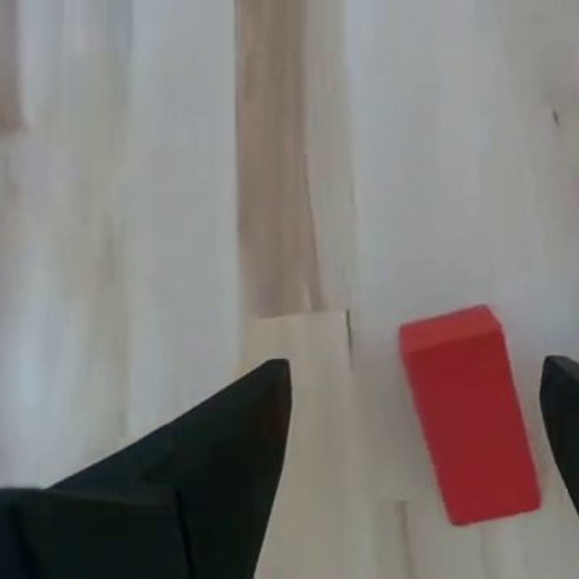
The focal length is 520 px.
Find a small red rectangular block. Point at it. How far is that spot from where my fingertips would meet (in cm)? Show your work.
Where the fingertips would meet: at (418, 382), depth ~ 10.9 cm
Small red rectangular block: at (470, 414), depth ~ 14.2 cm
Forward = object depth - fingertip depth = 14.2 - 10.9 = 3.3 cm
Right of the fingertips ~ 1.7 cm
Down from the fingertips ~ 1.4 cm
Total distance = sqrt(forward**2 + right**2 + down**2) = sqrt(3.3**2 + 1.7**2 + 1.4**2) = 4.0 cm
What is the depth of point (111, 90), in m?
0.204
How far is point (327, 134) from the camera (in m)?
0.184
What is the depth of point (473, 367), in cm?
14.1
